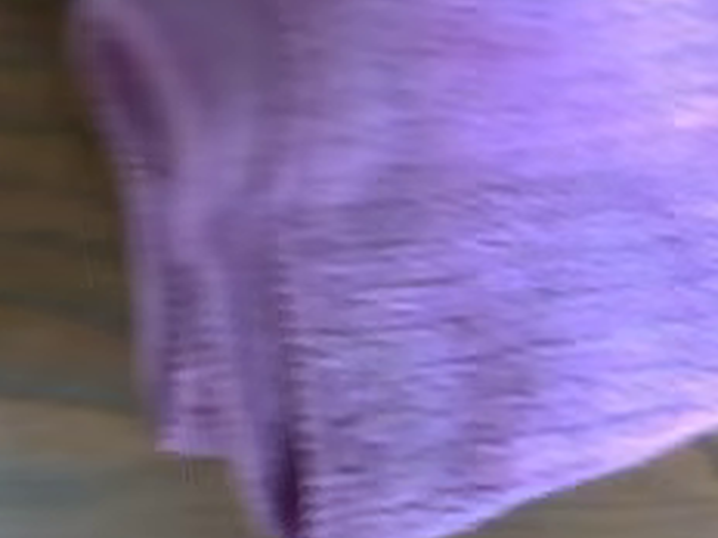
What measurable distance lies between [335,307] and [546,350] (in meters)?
0.04

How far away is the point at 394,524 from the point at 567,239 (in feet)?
0.20

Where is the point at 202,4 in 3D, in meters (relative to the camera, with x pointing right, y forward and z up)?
(-0.025, 0.156, 0.042)

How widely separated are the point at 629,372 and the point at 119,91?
104mm

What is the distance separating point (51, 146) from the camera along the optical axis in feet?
0.59

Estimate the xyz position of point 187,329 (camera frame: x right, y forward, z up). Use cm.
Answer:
(-2.9, 16.8, -1.0)

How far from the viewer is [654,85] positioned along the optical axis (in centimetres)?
19.4

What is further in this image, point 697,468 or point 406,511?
point 697,468

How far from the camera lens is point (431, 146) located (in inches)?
7.11

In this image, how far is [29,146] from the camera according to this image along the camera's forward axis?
0.18 metres

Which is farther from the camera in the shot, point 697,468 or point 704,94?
point 697,468

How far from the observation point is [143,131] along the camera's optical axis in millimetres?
158

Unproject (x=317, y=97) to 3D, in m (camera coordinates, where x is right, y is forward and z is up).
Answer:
(-0.008, 0.168, 0.029)

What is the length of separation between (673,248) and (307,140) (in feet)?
0.24

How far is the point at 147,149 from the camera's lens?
0.520ft

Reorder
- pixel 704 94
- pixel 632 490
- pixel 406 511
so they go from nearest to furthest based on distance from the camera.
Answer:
1. pixel 406 511
2. pixel 704 94
3. pixel 632 490

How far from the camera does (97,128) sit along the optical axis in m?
0.18

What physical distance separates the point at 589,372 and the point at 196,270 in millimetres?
73

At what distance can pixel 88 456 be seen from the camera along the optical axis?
185 mm

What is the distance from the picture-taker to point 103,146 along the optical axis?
0.18 m

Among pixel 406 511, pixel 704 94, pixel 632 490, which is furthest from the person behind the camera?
pixel 632 490

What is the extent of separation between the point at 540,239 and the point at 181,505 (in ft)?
0.28
